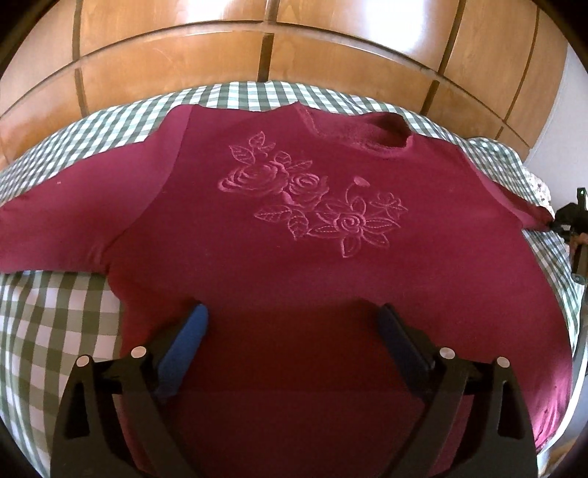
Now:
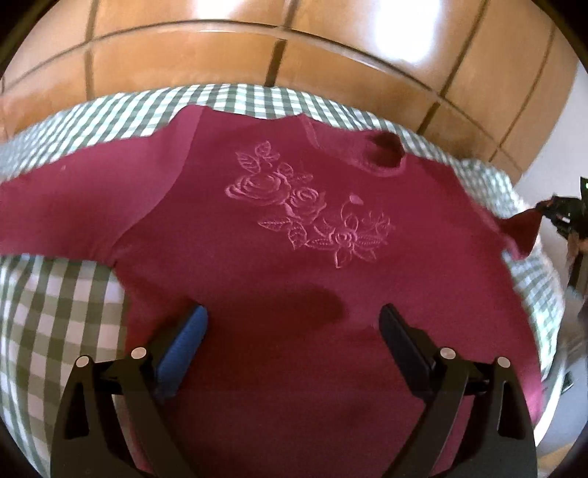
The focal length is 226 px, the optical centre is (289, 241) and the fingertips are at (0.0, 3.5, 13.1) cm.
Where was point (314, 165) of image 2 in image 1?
[313, 151]
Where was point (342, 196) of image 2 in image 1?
[346, 179]
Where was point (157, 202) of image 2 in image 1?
[149, 204]
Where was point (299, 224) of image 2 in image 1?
[300, 213]
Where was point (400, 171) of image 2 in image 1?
[407, 151]
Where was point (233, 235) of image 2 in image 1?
[227, 228]
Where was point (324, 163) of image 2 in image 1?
[324, 148]
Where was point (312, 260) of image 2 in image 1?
[316, 250]
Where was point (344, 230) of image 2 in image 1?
[351, 215]
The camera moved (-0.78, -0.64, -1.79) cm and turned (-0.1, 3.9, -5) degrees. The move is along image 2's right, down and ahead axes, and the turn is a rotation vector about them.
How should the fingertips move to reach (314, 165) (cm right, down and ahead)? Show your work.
Match in image 1: (313, 151)
Lens distortion: too large to triangulate
Depth ≈ 19.2 cm
Right of the camera ≈ 2.2 cm
Down from the camera ≈ -6.8 cm
From the fingertips = (right, down, depth) - fingertips = (2.2, -6.8, 19.2) - (0.0, 3.5, 13.1) = (2.2, -10.3, 6.1) cm
Between the fingers? no
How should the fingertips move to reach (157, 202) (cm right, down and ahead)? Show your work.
Match in image 1: (149, 204)
Lens distortion: too large to triangulate
Depth ≈ 14.3 cm
Right of the camera ≈ -9.7 cm
Down from the camera ≈ -2.9 cm
From the fingertips = (right, down, depth) - fingertips = (-9.7, -2.9, 14.3) - (0.0, 3.5, 13.1) = (-9.7, -6.4, 1.2) cm
Between the fingers? no
